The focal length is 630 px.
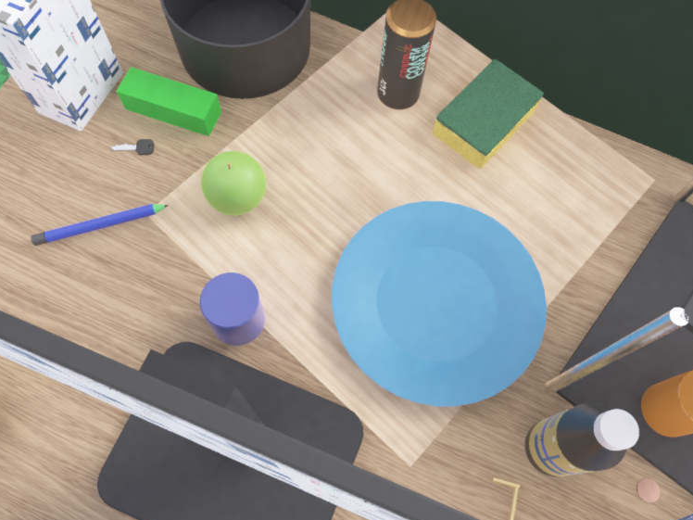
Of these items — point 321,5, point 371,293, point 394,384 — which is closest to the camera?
point 394,384

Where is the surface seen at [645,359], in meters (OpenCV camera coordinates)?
(0.313, 0.104, 0.656)

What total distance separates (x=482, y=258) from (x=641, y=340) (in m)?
0.26

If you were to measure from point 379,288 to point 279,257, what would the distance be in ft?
0.38

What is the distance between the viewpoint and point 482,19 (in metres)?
0.99

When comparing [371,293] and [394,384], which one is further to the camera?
[371,293]

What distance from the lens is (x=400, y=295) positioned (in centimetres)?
67.7

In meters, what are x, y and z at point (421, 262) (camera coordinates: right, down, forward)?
(0.082, 0.003, 0.692)

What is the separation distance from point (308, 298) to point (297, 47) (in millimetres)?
296

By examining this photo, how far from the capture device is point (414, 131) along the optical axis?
0.76 meters

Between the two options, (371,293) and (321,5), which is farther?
(321,5)

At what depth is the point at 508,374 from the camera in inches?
24.95

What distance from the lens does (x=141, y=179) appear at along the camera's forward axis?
725 millimetres

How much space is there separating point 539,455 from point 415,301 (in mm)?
196

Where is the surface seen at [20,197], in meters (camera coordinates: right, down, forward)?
(-0.367, -0.070, 0.711)

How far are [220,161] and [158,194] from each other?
10.1cm

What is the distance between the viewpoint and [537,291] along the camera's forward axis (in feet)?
2.19

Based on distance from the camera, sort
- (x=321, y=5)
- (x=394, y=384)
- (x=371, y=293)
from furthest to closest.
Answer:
(x=321, y=5) > (x=371, y=293) > (x=394, y=384)

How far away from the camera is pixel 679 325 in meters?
0.41

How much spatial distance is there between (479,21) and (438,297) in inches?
21.06

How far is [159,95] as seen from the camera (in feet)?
2.38

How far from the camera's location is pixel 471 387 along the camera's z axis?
630mm
